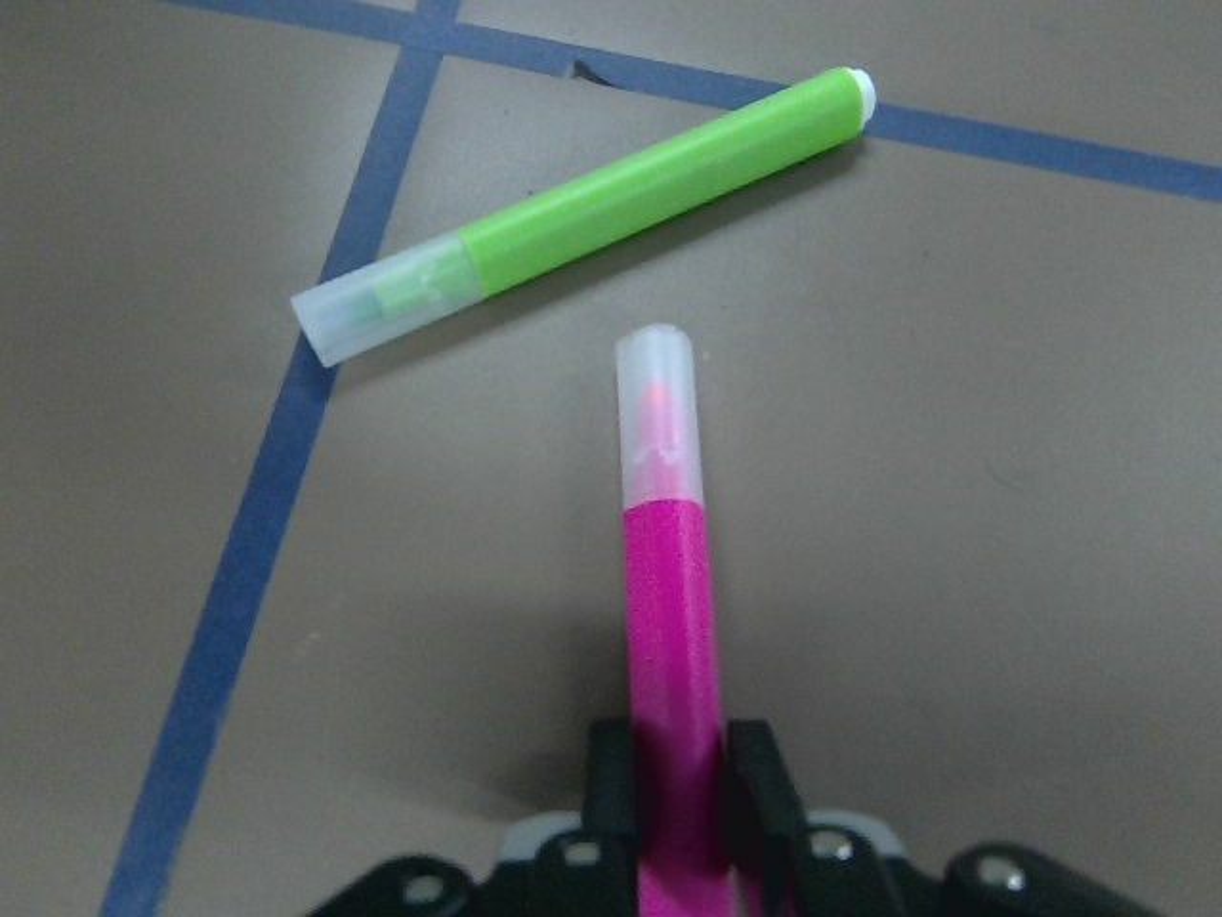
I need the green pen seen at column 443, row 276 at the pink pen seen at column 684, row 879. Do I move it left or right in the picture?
right
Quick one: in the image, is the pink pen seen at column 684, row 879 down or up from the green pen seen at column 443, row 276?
down
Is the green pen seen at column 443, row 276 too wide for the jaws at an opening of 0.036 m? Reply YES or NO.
NO
